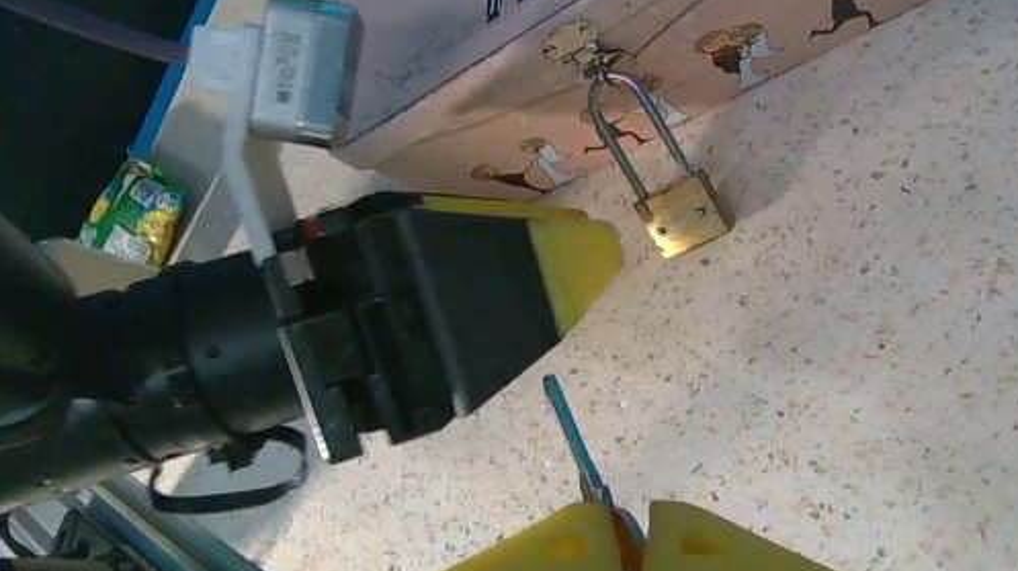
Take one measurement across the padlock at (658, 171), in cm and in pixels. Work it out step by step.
Physical span ≈ 7.7 cm
Edge pixels: (596, 67), (701, 243)
Span in the image = √((701 − 596)² + (243 − 67)²) = 205 px
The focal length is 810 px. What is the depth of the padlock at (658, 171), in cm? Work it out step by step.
Depth = focal length × physical span ÷ span in the image = 810 × 7.7 ÷ 205 = 30.4 cm
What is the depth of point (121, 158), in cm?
72.4
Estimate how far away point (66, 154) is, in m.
0.689
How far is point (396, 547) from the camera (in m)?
0.350
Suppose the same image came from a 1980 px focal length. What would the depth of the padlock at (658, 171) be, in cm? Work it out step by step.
Depth = focal length × physical span ÷ span in the image = 1980 × 7.7 ÷ 205 = 74.4 cm
